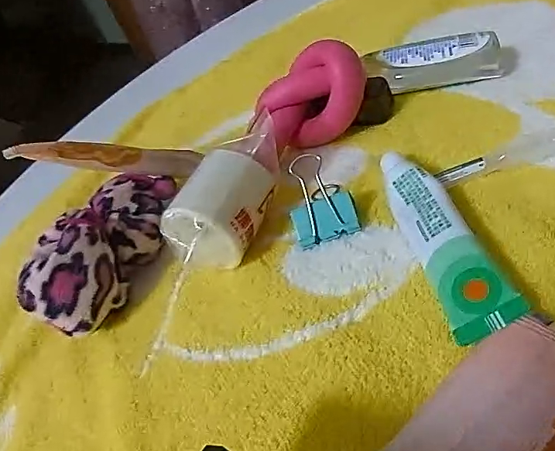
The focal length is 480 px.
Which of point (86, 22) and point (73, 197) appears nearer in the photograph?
point (73, 197)

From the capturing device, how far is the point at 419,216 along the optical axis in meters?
0.16

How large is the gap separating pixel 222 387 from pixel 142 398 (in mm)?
38

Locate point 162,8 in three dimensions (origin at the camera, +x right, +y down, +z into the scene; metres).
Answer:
(-0.209, -0.367, 0.730)

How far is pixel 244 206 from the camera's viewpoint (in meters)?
0.19

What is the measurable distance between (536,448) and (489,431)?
0.01 meters

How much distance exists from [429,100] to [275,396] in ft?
0.55

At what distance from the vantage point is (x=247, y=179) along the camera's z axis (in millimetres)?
192

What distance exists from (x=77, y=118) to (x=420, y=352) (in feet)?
9.26

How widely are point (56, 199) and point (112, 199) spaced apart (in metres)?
0.17

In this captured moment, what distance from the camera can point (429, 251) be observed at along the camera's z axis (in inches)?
5.93

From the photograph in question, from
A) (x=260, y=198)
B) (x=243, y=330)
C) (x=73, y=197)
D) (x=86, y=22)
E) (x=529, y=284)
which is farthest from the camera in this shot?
(x=86, y=22)

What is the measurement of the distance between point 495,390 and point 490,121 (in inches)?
5.41

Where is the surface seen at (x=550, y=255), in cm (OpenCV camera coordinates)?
(8.9, 0.7, 13.8)

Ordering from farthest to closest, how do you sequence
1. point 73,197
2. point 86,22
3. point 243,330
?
point 86,22 → point 73,197 → point 243,330

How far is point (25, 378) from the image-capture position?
0.716ft

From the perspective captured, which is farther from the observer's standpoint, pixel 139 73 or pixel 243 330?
pixel 139 73

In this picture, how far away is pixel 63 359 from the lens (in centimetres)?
21.2

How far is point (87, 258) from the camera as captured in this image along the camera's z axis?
0.19 meters

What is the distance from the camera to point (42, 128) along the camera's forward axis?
2.83 metres

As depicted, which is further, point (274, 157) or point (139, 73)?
point (139, 73)

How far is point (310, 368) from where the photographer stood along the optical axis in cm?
14.9

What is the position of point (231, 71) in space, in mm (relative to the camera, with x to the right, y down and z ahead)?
(-41, -125, 372)
